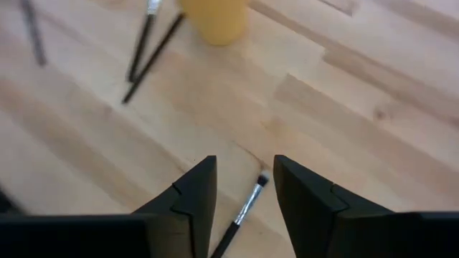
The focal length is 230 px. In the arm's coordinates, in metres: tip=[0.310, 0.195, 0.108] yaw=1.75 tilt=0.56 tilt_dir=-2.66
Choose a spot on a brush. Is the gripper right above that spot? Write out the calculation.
Brush: at (263, 178)
Going straight down, the gripper lands at: (261, 166)
Error right in the picture ≈ 0.001 m
Error up in the picture ≈ -0.010 m
Picture right, in the arm's axes = (cos(yaw), sin(yaw)) = (cos(1.75), sin(1.75)) = (-0.178, 0.984)
Picture up, in the arm's axes = (-sin(yaw), cos(yaw)) = (-0.984, -0.178)
Move = error right × picture right + error up × picture up = 0.001 × (-0.178, 0.984) + (-0.010) × (-0.984, -0.178) = (0.010, 0.003) m
Goal = tip + move = (0.310, 0.195) + (0.010, 0.003) = (0.320, 0.198) m
Distance to move = √(0.010² + 0.003²) = 0.010 m
Lined up (within 0.02 m)? 0.010 < 0.02, so yes
